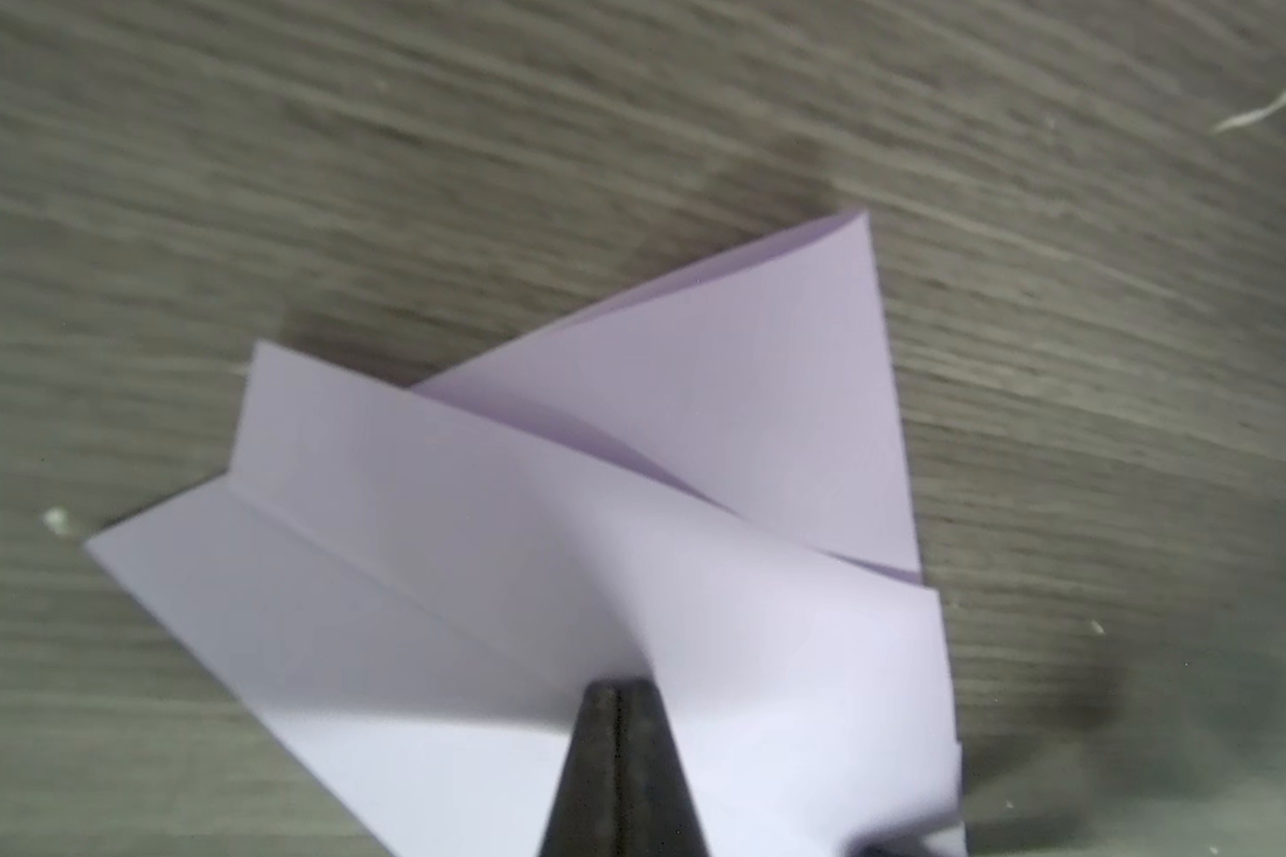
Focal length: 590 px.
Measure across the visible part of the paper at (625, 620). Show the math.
Real span ~ 10.3 cm
Endpoints: (246, 705), (917, 556)
Span in the image = sqrt((917 - 246)**2 + (705 - 556)**2) = 687 px
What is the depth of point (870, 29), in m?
0.06
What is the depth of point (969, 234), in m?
0.07
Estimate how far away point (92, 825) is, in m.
0.09
